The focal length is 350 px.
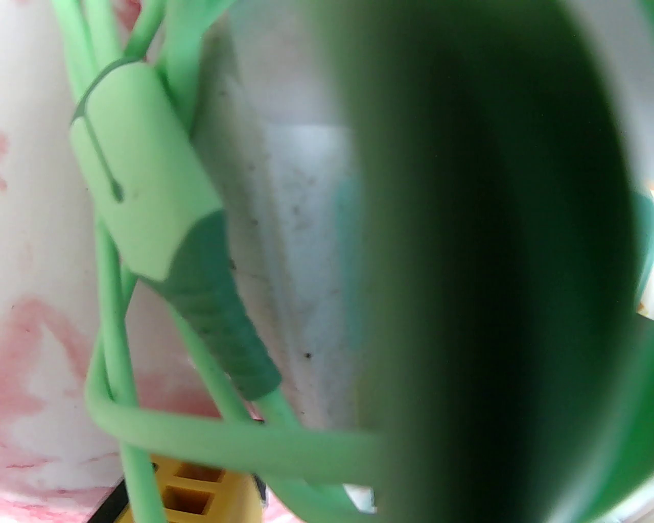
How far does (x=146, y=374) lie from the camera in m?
0.07

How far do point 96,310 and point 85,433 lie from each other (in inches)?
1.24

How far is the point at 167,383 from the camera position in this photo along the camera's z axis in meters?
0.07

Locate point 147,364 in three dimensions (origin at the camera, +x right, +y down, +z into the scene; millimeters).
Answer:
(-37, 22, 66)

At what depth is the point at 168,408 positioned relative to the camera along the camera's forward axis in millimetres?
72

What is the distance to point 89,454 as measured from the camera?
0.06m

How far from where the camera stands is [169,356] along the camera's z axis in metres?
0.07

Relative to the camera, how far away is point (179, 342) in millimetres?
71

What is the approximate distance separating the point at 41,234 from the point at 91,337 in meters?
0.02

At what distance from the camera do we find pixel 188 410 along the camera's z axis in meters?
0.08

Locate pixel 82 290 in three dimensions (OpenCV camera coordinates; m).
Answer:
(-0.043, 0.005, 0.052)

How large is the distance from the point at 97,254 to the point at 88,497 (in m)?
0.07

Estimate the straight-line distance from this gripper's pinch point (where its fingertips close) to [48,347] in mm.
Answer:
70

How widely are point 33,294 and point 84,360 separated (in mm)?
18

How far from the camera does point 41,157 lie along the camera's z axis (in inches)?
1.56

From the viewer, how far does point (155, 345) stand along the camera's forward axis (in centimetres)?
6.6

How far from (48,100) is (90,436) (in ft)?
0.23

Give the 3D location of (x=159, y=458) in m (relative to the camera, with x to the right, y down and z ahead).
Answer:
(-0.036, 0.045, 0.063)

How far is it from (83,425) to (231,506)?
0.122ft
